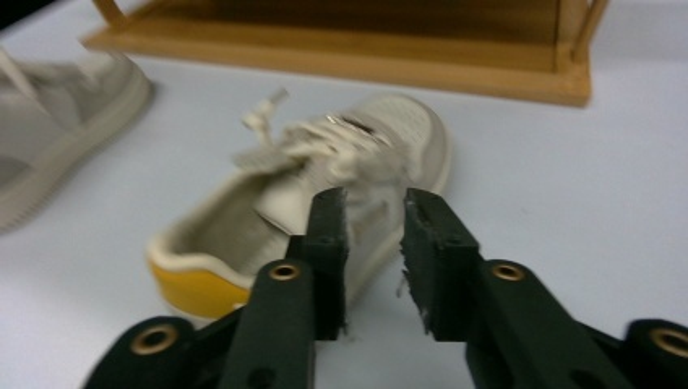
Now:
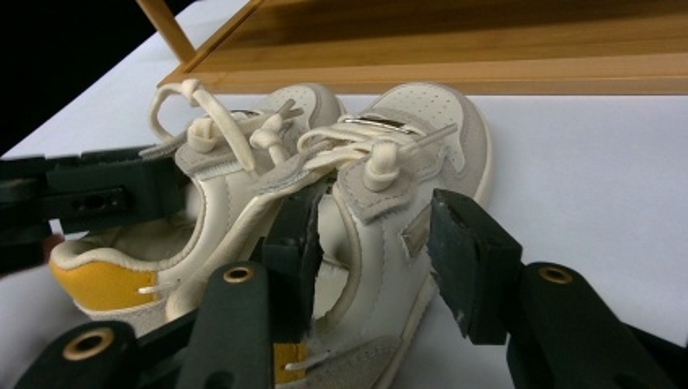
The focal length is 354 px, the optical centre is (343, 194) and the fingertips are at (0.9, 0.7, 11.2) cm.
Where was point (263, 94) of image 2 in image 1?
[180, 62]
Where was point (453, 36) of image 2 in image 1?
[334, 33]
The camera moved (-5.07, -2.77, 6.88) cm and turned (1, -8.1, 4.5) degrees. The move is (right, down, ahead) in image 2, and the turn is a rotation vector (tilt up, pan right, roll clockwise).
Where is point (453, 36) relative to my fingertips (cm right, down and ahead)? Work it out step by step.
In image 1: (334, 33)
Lens distortion: small
With the camera's turn undone = (334, 33) rotated by (-1, 8.1, -4.5) degrees = (372, 39)
Shift in x = 372 − 453 = -81 px
Pixels from centre = 372 − 343 = 29 px
Depth = (focal length × move right − pixels from centre × move ahead) ÷ shift = (354 × (-5.07) − 29 × 6.88) ÷ (-81) = (-1794.78 − 199.52) ÷ (-81) = -1994.3 ÷ (-81) = 24.6 cm
Right of the camera = (x − centre x) × depth ÷ focal length = (453 − 343) × 24.6 ÷ 354 = 7.6 cm
Down from the camera = (y − centre y) × depth ÷ focal length = (36 − 194) × 24.6 ÷ 354 = -11.0 cm
Offset = (right, down, depth) − fingertips = (7.6, -11.0, 24.6) − (0.9, 0.7, 11.2) = (6.7, -11.7, 13.4) cm
Between the fingers? no
